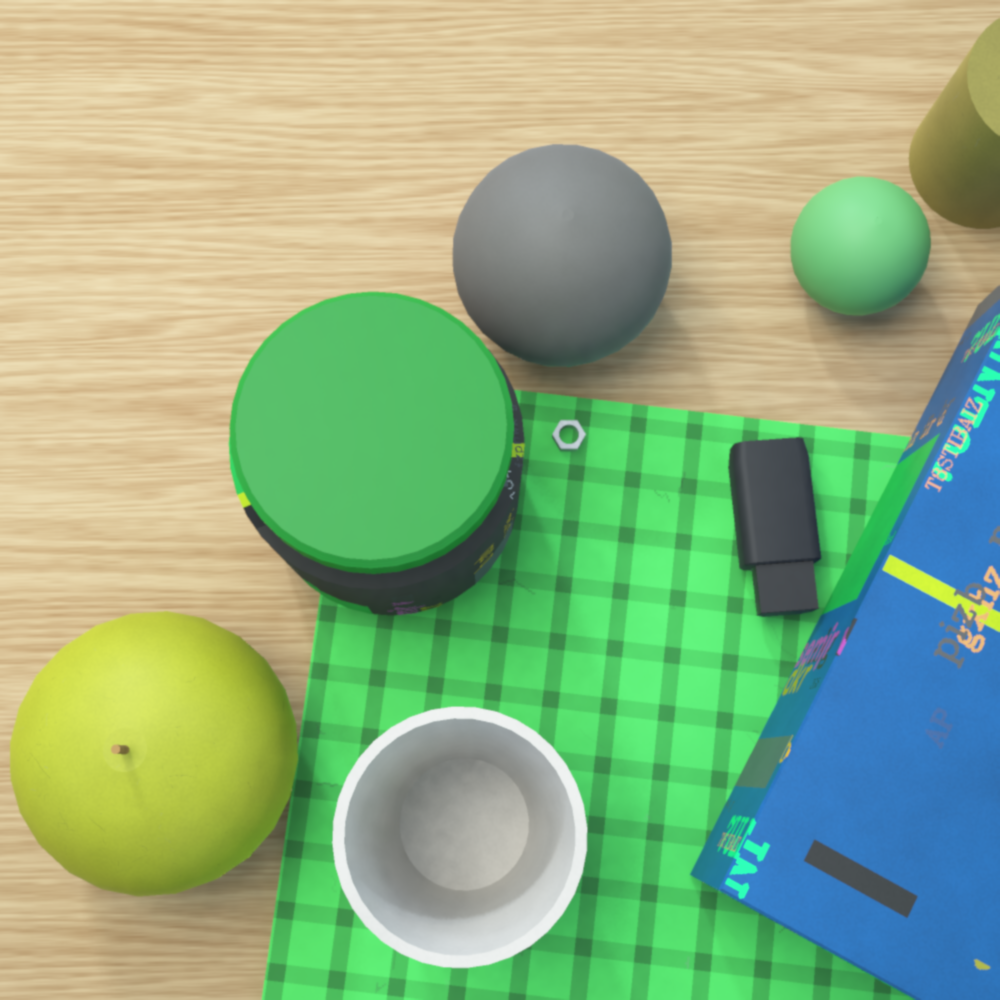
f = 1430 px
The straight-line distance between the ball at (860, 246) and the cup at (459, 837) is 22.7 cm.
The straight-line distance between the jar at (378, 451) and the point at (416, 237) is 13.9 cm.
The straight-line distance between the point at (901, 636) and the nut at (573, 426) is 13.1 cm.
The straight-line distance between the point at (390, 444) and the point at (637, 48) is 21.1 cm.
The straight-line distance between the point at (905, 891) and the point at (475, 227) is 23.2 cm.
